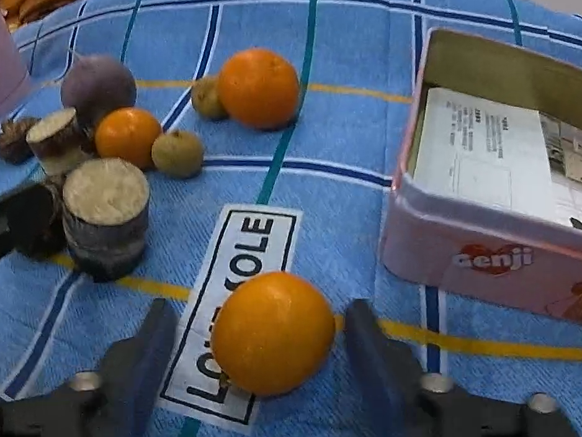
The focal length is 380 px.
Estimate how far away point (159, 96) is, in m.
0.263
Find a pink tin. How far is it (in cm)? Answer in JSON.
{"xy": [455, 245], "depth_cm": 11.8}
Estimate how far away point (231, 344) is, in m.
0.103
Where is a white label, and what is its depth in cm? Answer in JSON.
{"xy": [254, 239], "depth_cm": 16.5}
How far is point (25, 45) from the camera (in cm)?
36.3
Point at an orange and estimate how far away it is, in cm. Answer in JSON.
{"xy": [275, 326], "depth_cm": 10.0}
